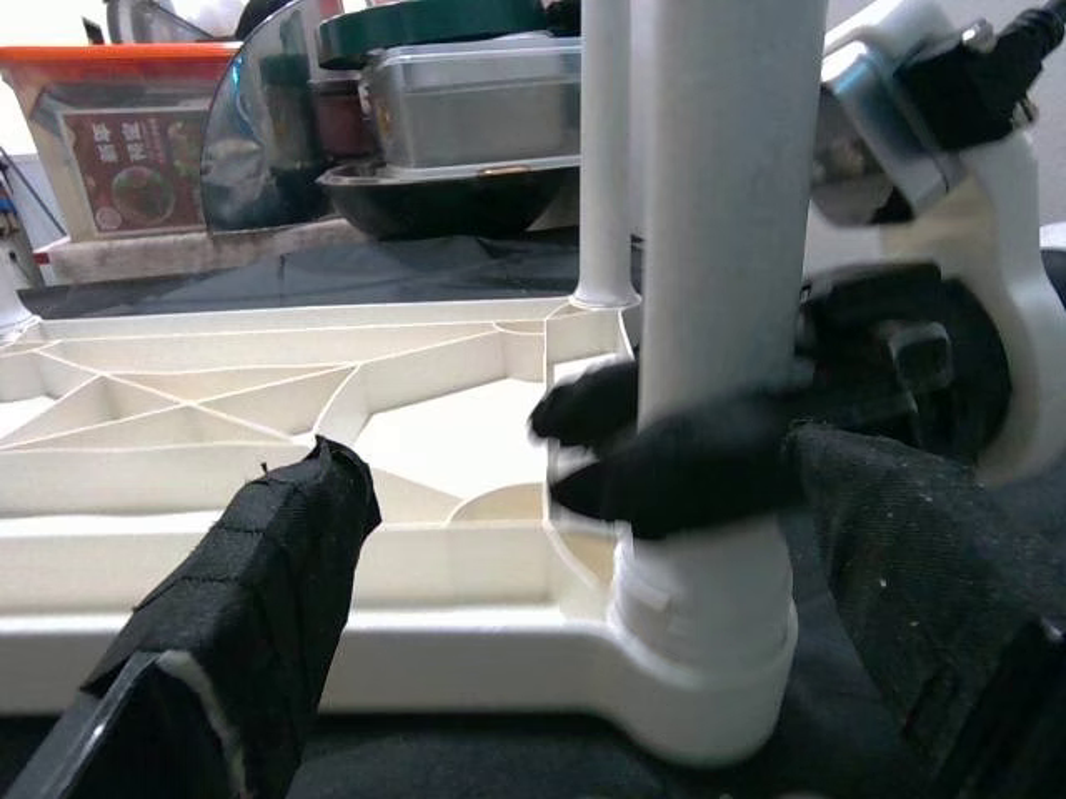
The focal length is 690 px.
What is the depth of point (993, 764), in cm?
6.4
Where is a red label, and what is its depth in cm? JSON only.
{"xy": [139, 157], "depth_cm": 97.6}
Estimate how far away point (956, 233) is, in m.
0.160
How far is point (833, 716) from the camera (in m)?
0.178
